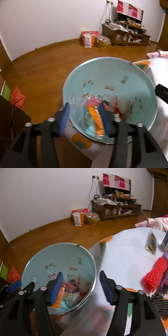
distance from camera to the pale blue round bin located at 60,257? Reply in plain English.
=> The pale blue round bin located at 60,257 sits about 29.5 centimeters away.
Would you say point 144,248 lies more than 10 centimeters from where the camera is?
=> Yes.
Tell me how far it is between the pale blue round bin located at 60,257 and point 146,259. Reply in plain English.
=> Looks like 29.2 centimeters.
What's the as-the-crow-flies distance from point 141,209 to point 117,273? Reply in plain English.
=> Best guess: 370.4 centimeters.
